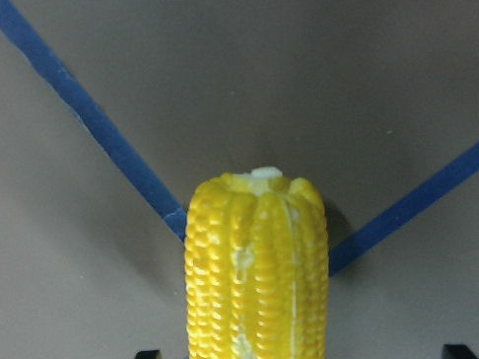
Q1. Determine the axial distance between the fingertips and the blue tape grid at <5, 15>. Measure in cm. No need to be exact. Number only.
A1. 3

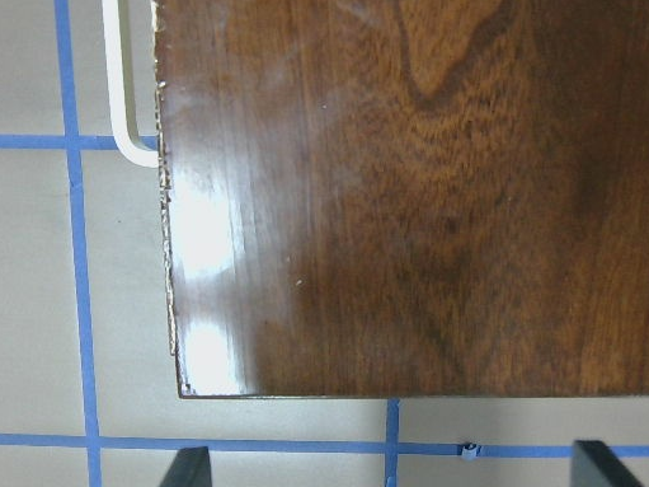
Q2. Determine the axial distance between the fingertips and the blue tape grid at <71, 141>. Measure in cm. No need to be exact. Number only.
A2. 28

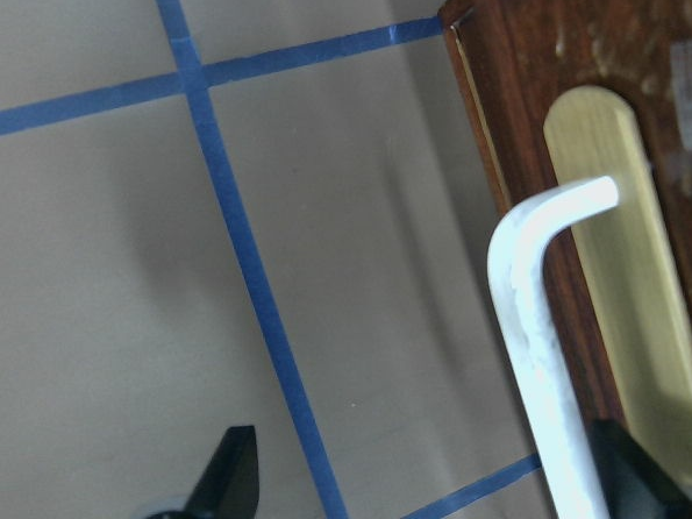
Q3. Determine the axial distance between the fingertips and the blue tape grid at <192, 82>. Measure in cm. No need to be exact. Number only.
A3. 10

